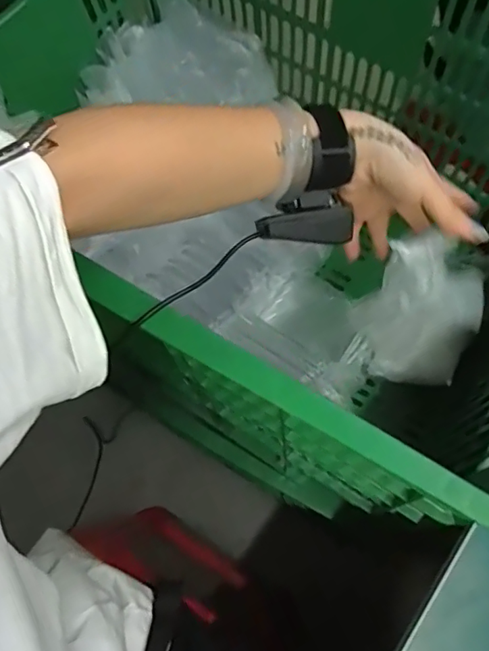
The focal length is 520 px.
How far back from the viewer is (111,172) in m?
0.293

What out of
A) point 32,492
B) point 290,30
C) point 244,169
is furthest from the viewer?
point 32,492

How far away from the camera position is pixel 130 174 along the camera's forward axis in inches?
11.74

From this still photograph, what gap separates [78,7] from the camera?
0.639 metres

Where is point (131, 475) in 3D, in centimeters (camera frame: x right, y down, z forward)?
(-20.1, 28.4, 95.4)

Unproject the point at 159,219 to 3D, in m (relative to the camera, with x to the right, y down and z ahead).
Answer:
(-0.051, -0.064, 0.341)

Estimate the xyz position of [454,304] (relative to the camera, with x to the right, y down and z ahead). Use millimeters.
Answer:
(178, -14, 422)

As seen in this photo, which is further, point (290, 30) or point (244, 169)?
point (290, 30)

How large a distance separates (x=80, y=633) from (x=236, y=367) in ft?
0.818

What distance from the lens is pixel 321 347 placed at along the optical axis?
0.800 meters

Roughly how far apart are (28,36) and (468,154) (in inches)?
20.79

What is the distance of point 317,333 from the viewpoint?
2.632 ft

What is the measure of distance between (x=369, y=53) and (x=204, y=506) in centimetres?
83.4

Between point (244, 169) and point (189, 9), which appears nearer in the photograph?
point (244, 169)

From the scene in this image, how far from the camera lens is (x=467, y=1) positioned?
509mm

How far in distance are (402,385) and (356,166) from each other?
1.371 feet

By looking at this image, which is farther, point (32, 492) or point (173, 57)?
point (32, 492)

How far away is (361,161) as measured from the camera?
36.9 centimetres

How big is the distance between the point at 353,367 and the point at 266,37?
0.441 metres

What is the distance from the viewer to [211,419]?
2.341 ft

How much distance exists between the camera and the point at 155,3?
70.9cm

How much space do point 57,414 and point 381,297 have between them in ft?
2.002

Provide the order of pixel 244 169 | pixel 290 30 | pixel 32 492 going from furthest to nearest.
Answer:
pixel 32 492 → pixel 290 30 → pixel 244 169
